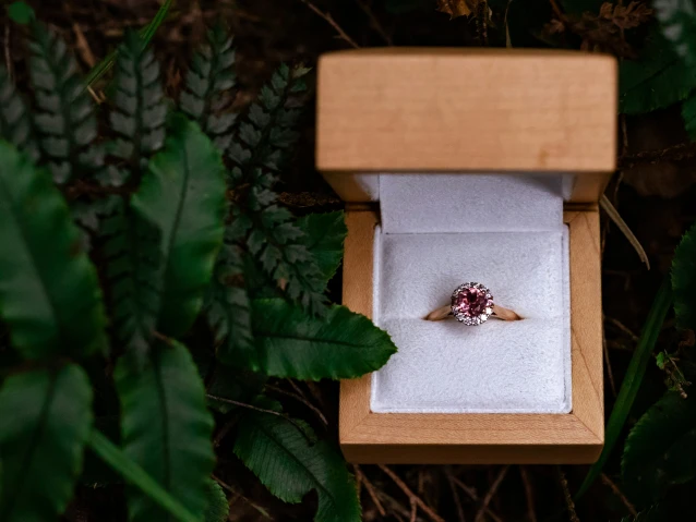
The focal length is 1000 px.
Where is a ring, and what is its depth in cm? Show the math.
Location: (472, 306)
Edges: (430, 312), (522, 317)
Size in pixels = sqrt((522 - 430)**2 + (317 - 312)**2) = 92 px
Actual size ~ 2.0 cm
Distance = focal length * actual size / size in pixels = 1000 * 2.0 / 92 = 21.7 cm
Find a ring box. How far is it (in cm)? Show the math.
Location: (477, 222)
Edges: (460, 49), (487, 461)
Size in pixels = sqrt((487 - 460)**2 + (461 - 49)**2) = 413 px
Actual size ~ 8.9 cm
Distance = focal length * actual size / size in pixels = 1000 * 8.9 / 413 = 21.5 cm
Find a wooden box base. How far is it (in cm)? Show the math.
Location: (468, 426)
Edges: (339, 409), (601, 350)
Size in pixels = sqrt((601 - 339)**2 + (409 - 350)**2) = 269 px
Actual size ~ 5.8 cm
Distance = focal length * actual size / size in pixels = 1000 * 5.8 / 269 = 21.6 cm
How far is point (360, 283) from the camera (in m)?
0.22
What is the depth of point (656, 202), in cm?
26.8
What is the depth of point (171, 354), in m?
0.19
